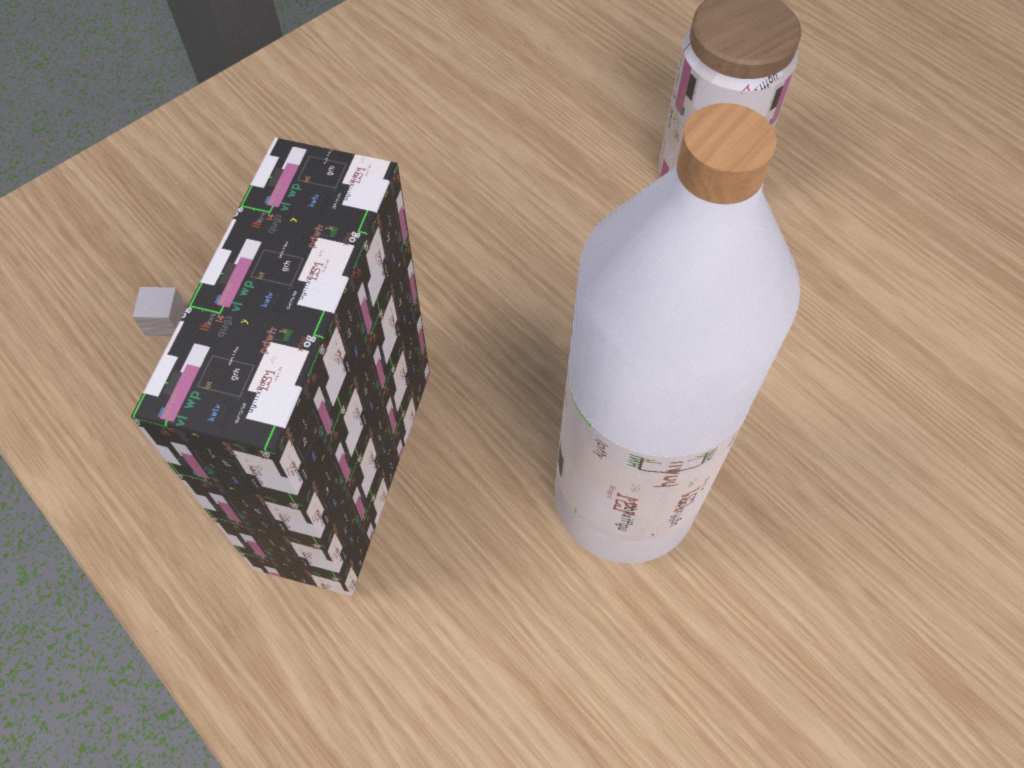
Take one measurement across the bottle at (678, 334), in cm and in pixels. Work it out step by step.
Actual span ≈ 8.4 cm
Endpoints: (577, 284), (764, 376)
Span in pixels = sqrt((764 - 577)^2 + (376 - 284)^2) = 208 px
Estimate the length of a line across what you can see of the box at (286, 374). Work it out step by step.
Actual span ≈ 21.2 cm
Endpoints: (229, 539), (364, 156)
Span in pixels = sqrt((364 - 229)^2 + (539 - 156)^2) = 406 px
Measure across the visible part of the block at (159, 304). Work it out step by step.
Actual span ≈ 3.2 cm
Endpoints: (159, 287), (159, 335)
Span in pixels = 335 - 287 = 48 px
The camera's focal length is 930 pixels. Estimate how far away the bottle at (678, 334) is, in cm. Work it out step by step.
Depth = focal length * actual span / span in pixels = 930 * 8.4 / 208 = 37.6 cm
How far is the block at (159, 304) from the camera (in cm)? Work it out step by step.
Depth = focal length * actual span / span in pixels = 930 * 3.2 / 48 = 62.0 cm
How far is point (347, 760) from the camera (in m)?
0.502
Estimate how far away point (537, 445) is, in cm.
59.1
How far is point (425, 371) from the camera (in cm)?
60.0
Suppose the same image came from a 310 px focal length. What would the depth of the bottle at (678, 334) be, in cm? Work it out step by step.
Depth = focal length * actual span / span in pixels = 310 * 8.4 / 208 = 12.5 cm
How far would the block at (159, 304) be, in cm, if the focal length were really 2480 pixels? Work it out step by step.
Depth = focal length * actual span / span in pixels = 2480 * 3.2 / 48 = 165.3 cm
